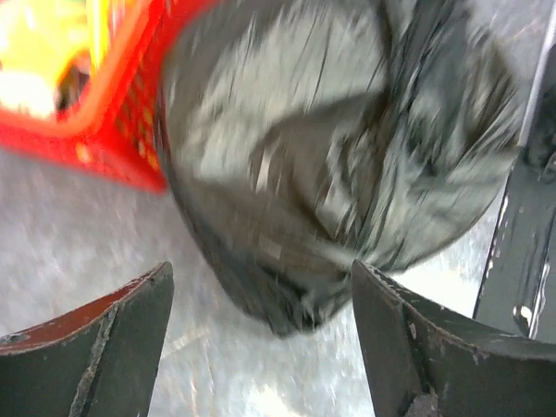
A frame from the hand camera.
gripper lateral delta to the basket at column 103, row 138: 4.9 inches left.
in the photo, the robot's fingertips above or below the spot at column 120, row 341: Above.
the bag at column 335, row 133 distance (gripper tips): 5.2 inches.
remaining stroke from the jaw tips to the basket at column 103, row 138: 6.1 inches.
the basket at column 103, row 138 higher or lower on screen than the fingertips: Higher.
